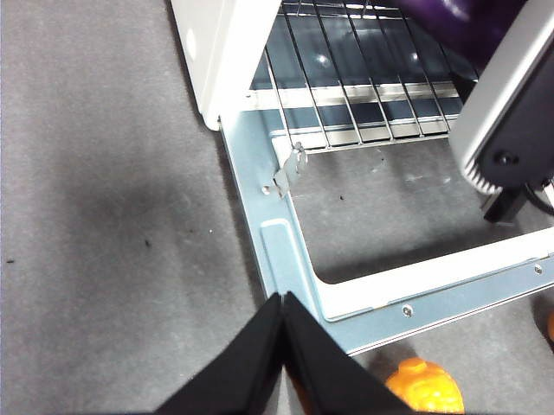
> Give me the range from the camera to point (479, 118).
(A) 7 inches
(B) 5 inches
(A) 7 inches
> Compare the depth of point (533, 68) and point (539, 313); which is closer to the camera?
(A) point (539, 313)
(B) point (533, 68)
(B) point (533, 68)
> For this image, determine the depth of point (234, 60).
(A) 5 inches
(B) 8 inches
(B) 8 inches
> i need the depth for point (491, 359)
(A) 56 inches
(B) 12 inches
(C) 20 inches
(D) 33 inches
(B) 12 inches
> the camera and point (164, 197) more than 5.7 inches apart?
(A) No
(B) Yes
(B) Yes
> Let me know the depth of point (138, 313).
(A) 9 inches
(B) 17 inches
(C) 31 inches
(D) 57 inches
(A) 9 inches
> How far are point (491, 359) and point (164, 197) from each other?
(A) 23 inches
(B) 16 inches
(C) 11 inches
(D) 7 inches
(C) 11 inches
